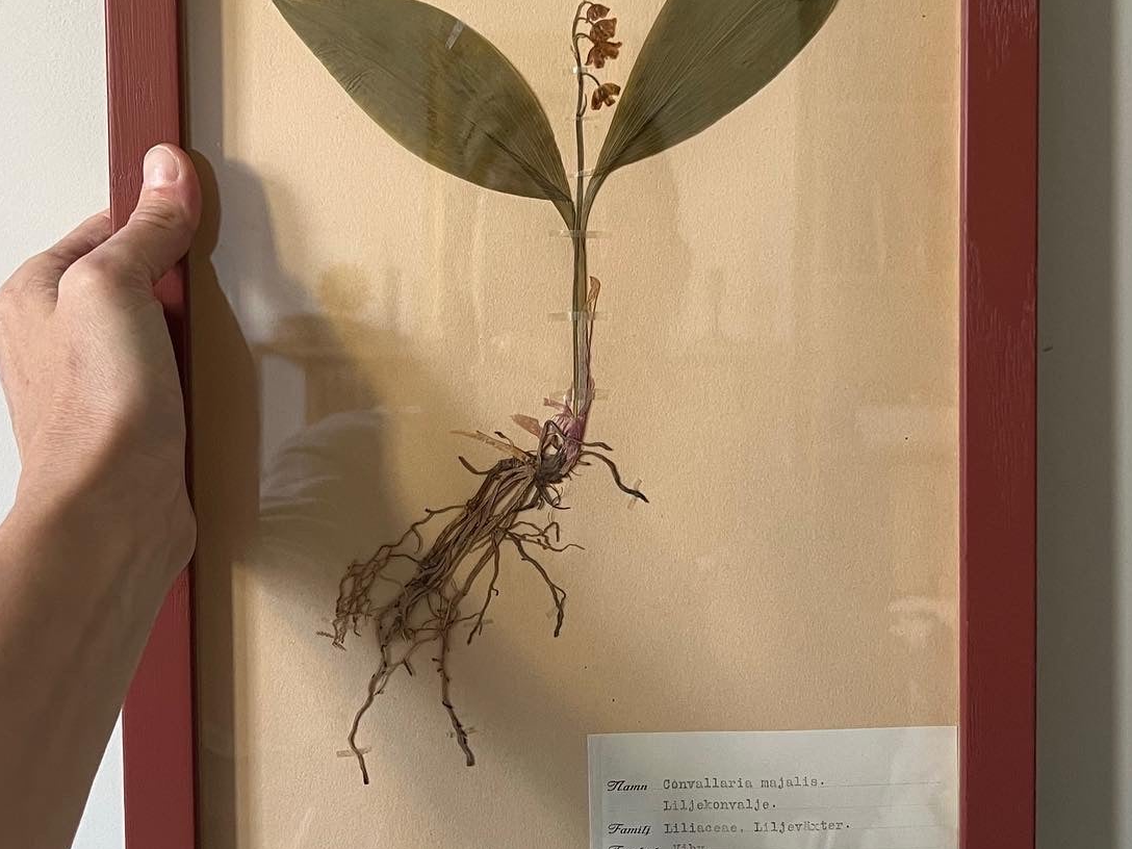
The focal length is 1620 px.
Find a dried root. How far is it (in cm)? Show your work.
Position in the image: (463, 565)
Edges: (351, 748), (579, 419)
Apparent size = √((579 - 351)² + (748 - 419)²) = 400 px
Real size ≈ 12.5 cm
Distance = focal length · real size / apparent size = 1620 · 12.5 / 400 = 50.6 cm
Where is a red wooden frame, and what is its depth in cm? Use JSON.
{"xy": [983, 316], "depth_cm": 49.7}
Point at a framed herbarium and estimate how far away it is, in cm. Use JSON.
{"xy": [581, 316], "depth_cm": 50.1}
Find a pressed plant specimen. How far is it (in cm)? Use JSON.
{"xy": [521, 160], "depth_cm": 50.0}
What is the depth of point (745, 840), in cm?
51.0
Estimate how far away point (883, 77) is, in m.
0.50
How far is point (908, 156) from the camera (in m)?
0.50
